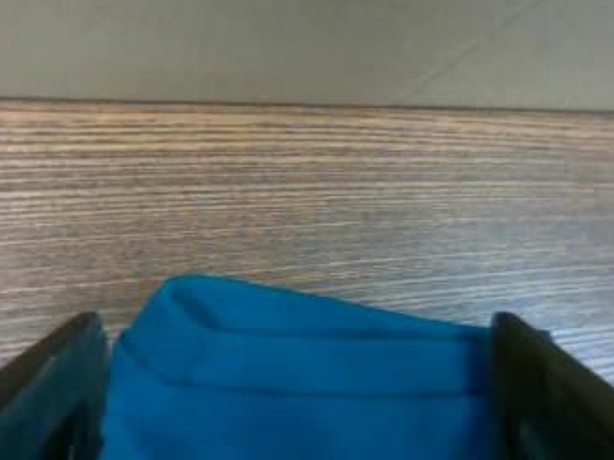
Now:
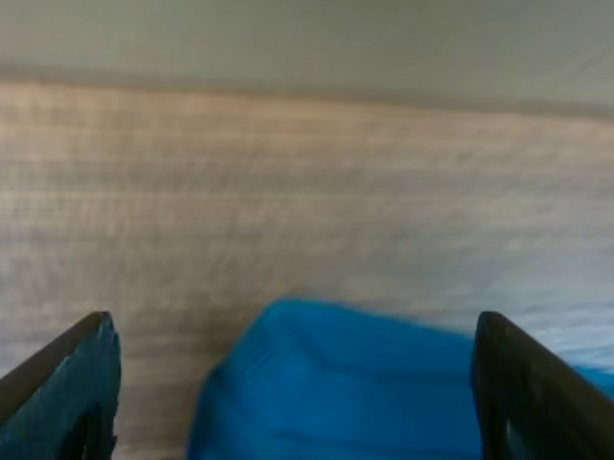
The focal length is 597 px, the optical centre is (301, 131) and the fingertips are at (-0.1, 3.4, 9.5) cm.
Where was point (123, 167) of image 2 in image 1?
[46, 171]
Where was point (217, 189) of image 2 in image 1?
[128, 186]
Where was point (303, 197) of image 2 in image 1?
[203, 189]
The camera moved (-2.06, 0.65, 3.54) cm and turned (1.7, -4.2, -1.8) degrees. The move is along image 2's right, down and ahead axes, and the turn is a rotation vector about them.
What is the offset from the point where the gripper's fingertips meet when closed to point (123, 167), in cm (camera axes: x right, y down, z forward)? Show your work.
Match in image 1: (46, 171)
Lens distortion: small
With the camera's turn undone = (46, 171) rotated by (-1.7, 4.2, 1.8) degrees = (94, 180)
Shift in x = 94 − 123 = -29 px
Pixels from centre = 94 − 301 = -207 px
Depth = (focal length × move right − pixels from centre × move ahead) / shift = (597 × (-2.06) − (-207) × 3.54) / (-29) = (-1229.82 − (-732.78)) / (-29) = -497.04 / (-29) = 17.1 cm
Right of the camera = (x − centre x) × depth / focal length = (123 − 301) × 17.1 / 597 = -5.1 cm
Down from the camera = (y − centre y) × depth / focal length = (167 − 131) × 17.1 / 597 = 1.0 cm
Offset = (right, down, depth) − fingertips = (-5.1, 1.0, 17.1) − (-0.1, 3.4, 9.5) = (-5.0, -2.4, 7.6) cm
Between the fingers? no
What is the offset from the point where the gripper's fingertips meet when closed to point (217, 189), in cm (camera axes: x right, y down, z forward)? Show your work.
Match in image 1: (128, 186)
Lens distortion: small
With the camera's turn undone = (128, 186) rotated by (-1.7, 4.2, 1.8) degrees = (172, 198)
Shift in x = 172 − 217 = -45 px
Pixels from centre = 172 − 301 = -129 px
Depth = (focal length × move right − pixels from centre × move ahead) / shift = (597 × (-2.06) − (-129) × 3.54) / (-45) = (-1229.82 − (-456.66)) / (-45) = -773.16 / (-45) = 17.2 cm
Right of the camera = (x − centre x) × depth / focal length = (217 − 301) × 17.2 / 597 = -2.4 cm
Down from the camera = (y − centre y) × depth / focal length = (189 − 131) × 17.2 / 597 = 1.7 cm
Offset = (right, down, depth) − fingertips = (-2.4, 1.7, 17.2) − (-0.1, 3.4, 9.5) = (-2.3, -1.7, 7.7) cm
Between the fingers? no
